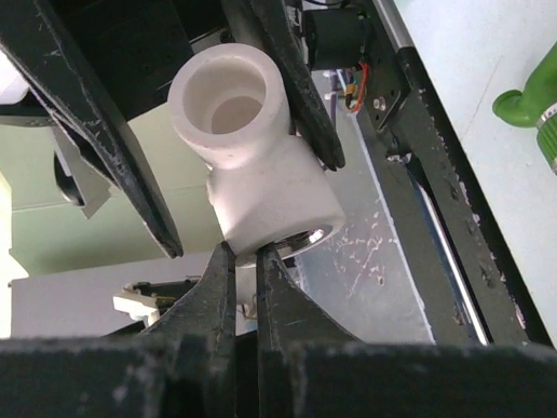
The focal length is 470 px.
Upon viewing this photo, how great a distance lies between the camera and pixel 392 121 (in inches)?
18.56

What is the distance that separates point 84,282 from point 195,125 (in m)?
2.132

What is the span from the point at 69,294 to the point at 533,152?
205.5 centimetres

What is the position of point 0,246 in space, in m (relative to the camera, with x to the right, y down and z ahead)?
(-1.146, 0.156, 1.848)

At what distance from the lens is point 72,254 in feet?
6.610

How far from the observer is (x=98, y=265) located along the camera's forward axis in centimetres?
219.2

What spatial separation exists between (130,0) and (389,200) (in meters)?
0.384

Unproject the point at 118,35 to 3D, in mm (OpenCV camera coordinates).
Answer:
(-58, -63, 163)

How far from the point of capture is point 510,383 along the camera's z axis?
3.3 cm

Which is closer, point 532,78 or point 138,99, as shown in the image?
point 138,99

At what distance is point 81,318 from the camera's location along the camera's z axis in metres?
1.953

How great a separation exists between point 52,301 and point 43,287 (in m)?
0.083

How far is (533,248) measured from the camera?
32.4 centimetres

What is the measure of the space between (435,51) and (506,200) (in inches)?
5.50

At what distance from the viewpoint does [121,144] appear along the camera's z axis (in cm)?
13.4

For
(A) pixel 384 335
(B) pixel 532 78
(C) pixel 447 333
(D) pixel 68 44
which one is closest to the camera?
(D) pixel 68 44

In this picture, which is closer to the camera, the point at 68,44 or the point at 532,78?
the point at 68,44

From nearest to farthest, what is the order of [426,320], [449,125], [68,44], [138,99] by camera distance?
[68,44] < [138,99] < [449,125] < [426,320]

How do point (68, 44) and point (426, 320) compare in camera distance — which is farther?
point (426, 320)

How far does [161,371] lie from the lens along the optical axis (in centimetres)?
3.5

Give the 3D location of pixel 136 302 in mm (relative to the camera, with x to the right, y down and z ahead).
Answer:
(-335, 221, 1086)

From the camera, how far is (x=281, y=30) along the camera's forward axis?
0.450ft

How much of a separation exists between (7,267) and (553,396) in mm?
2358
